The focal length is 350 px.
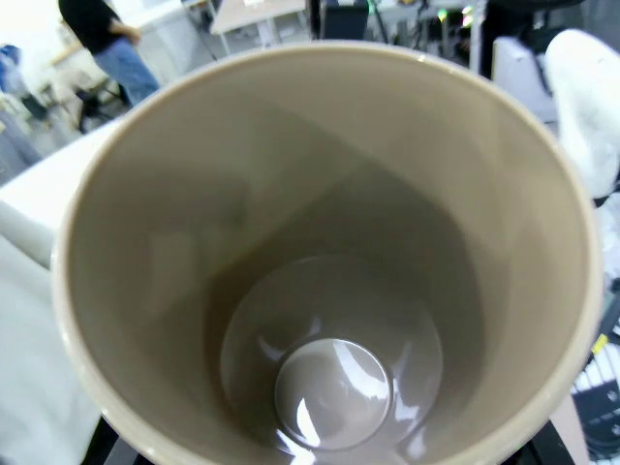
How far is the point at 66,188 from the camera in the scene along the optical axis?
87.9 cm

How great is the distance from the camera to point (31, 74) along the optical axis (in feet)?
8.129

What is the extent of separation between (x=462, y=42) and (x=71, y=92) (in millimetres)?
3439

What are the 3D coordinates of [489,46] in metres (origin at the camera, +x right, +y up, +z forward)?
(1.073, 1.138, 1.682)

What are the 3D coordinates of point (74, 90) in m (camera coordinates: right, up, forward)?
(-2.282, 1.426, 2.666)

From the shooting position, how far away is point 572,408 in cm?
30.4

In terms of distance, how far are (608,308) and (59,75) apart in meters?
3.918

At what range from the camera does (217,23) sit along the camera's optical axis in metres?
1.478

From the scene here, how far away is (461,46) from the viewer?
2.036m

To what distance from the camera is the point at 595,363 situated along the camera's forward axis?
1.412ft

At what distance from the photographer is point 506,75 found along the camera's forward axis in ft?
5.235

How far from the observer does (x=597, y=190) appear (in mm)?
411

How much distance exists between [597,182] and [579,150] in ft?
0.201

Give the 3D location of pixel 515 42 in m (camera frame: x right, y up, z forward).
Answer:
(1.151, 1.088, 1.505)

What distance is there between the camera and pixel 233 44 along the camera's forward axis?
2.932m

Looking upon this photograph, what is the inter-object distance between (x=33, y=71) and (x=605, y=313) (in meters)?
4.266

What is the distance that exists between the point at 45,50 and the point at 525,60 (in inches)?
154.10
